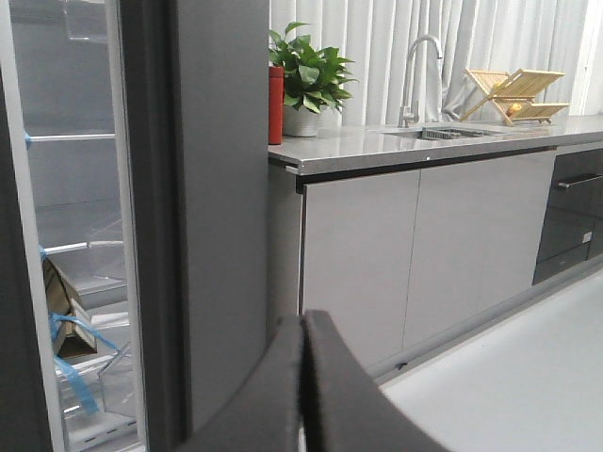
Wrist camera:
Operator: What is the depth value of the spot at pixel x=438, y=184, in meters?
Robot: 1.733
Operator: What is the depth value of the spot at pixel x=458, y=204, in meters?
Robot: 1.853
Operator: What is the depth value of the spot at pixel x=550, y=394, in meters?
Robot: 1.483
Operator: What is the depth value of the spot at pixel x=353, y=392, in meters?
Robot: 0.078
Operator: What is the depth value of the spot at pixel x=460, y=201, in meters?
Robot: 1.853
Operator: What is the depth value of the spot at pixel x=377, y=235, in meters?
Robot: 1.555
